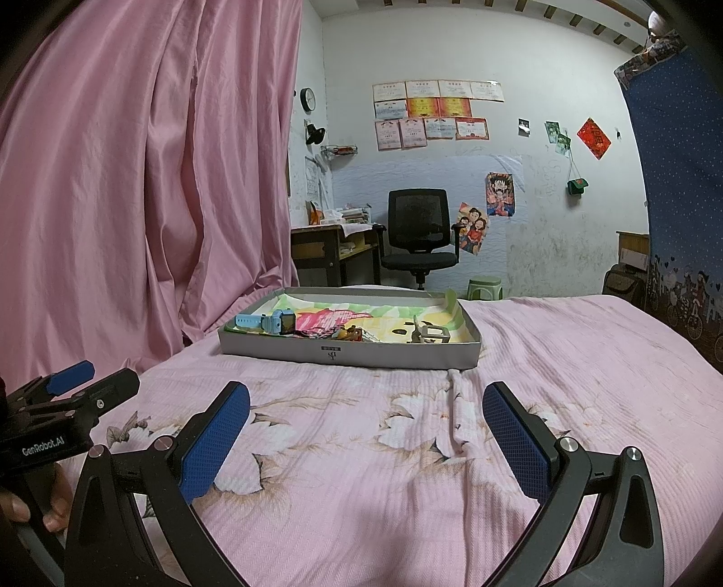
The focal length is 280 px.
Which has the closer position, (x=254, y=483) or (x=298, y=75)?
(x=254, y=483)

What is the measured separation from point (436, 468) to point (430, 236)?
1.943 meters

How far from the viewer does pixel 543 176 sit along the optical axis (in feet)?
5.852

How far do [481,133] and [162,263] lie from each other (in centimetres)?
233.6

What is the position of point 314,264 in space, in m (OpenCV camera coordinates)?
(-0.220, -0.175, 1.197)

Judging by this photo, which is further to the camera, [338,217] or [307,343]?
[338,217]

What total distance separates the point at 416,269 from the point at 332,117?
1.585 m

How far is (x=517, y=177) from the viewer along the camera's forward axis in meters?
1.851

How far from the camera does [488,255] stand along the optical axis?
2084mm

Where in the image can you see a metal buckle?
(431, 335)

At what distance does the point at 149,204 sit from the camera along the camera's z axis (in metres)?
0.450

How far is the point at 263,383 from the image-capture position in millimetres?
247

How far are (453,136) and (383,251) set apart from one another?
1165 mm

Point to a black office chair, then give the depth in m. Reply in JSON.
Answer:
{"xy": [420, 235], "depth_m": 1.962}

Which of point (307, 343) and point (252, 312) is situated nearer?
point (307, 343)

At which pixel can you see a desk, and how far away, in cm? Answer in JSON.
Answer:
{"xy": [334, 246], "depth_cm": 116.2}

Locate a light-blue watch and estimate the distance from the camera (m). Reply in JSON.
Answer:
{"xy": [270, 322], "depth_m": 0.368}

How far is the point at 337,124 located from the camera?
205.1 centimetres

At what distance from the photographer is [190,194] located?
1.822 ft

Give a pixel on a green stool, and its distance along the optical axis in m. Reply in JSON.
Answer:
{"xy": [485, 287], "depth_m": 1.899}

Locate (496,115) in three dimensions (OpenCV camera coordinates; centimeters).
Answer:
(110.8, -158.8, 173.6)

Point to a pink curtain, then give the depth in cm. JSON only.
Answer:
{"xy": [149, 180], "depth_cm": 43.3}

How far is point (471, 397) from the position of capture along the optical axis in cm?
24.5
